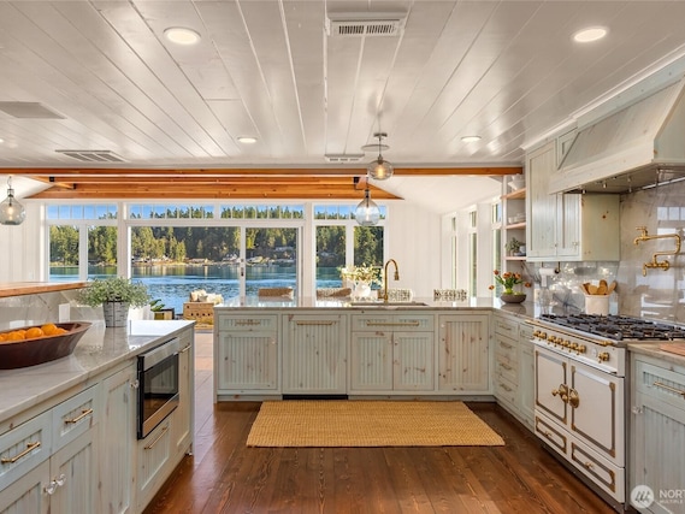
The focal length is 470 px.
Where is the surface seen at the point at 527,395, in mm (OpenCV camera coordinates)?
(1437, 1072, 3633)

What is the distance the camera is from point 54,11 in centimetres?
205

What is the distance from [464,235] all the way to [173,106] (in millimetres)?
5516

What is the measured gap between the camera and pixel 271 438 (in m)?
3.51

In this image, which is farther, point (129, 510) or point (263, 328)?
point (263, 328)

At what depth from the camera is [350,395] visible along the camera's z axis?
4.42m

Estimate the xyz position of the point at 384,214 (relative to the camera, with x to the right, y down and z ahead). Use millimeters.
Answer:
(835, -831, 9339)

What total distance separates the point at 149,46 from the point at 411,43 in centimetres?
128

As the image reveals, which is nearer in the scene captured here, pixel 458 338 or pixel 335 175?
pixel 458 338

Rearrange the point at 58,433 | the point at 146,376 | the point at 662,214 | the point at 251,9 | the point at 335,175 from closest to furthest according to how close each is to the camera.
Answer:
the point at 58,433 → the point at 251,9 → the point at 146,376 → the point at 662,214 → the point at 335,175

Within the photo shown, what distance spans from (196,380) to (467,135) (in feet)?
12.4

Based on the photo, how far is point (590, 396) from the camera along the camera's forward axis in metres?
2.63

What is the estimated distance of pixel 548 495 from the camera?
2.66m

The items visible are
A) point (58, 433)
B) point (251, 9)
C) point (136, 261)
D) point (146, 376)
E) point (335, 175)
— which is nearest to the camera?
point (58, 433)

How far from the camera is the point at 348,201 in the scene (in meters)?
9.10

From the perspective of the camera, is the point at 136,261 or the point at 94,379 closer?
the point at 94,379

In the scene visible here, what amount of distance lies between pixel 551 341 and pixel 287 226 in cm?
666

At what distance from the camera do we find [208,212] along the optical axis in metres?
9.14

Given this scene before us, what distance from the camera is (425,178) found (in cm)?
708

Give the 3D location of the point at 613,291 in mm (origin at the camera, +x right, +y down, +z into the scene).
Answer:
(2004, 258, 3450)

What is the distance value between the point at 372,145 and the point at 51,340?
303 centimetres

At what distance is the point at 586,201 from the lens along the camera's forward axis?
342 cm

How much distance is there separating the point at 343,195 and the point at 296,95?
5731 millimetres
